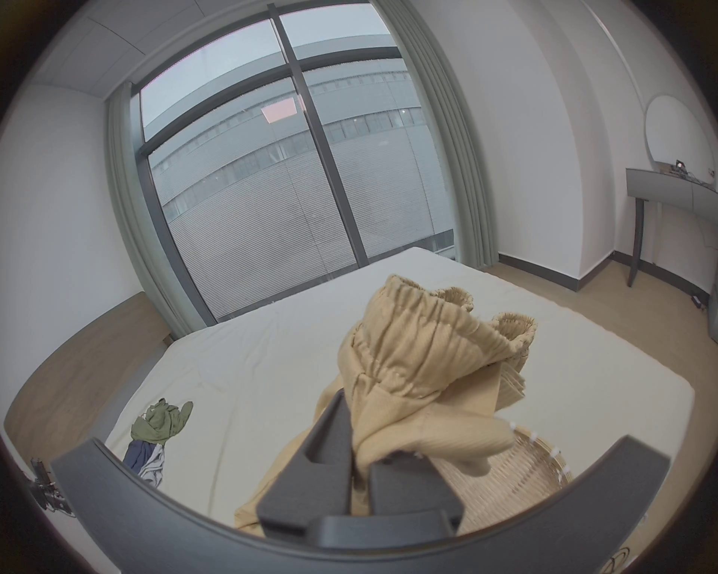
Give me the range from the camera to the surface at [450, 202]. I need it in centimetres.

129.0 cm.

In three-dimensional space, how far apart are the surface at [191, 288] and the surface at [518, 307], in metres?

2.015 m.

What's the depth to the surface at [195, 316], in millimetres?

1233 mm.

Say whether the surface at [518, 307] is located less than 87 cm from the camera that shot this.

Yes.

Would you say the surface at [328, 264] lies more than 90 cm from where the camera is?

Yes.

